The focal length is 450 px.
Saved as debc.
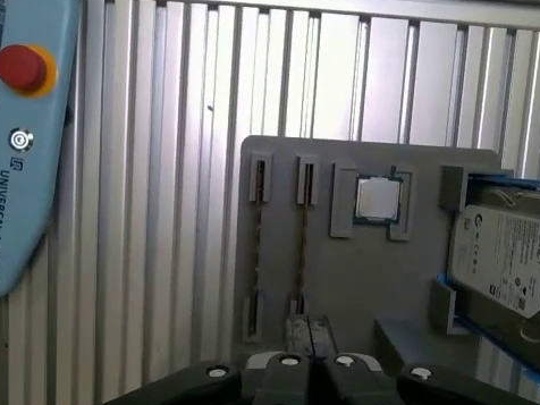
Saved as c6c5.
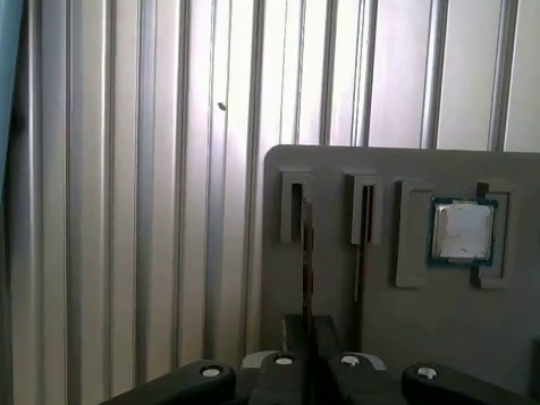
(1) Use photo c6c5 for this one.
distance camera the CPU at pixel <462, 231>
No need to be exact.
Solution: Approximately 24 centimeters
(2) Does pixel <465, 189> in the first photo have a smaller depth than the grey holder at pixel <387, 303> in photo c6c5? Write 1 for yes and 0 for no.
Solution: 0
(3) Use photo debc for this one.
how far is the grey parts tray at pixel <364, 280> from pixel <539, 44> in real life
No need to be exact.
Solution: Approximately 24 centimeters
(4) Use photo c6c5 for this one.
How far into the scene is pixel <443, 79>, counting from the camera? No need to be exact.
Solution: Approximately 25 centimeters
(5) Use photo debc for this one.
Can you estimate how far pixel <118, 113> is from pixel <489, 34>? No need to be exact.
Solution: Approximately 30 centimeters
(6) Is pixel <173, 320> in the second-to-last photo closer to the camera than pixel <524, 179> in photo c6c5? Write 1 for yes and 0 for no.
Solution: 0
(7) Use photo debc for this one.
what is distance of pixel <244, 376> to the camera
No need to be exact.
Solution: Approximately 11 centimeters
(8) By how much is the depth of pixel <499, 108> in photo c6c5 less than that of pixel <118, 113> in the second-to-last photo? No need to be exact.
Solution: 10 centimeters
